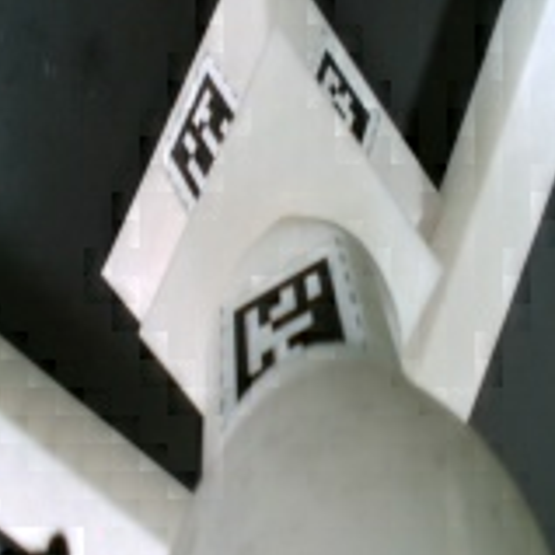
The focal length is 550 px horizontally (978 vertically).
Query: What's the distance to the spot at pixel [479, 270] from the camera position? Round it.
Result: Looks like 0.18 meters.
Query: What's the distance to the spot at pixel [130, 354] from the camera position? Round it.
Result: Looks like 0.20 meters.
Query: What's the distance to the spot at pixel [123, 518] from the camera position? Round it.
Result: Looks like 0.18 meters.
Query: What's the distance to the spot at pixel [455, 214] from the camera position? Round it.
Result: Looks like 0.19 meters.
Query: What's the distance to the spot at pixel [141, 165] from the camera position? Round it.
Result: Looks like 0.20 meters.
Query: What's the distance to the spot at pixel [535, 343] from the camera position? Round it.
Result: Looks like 0.22 meters.
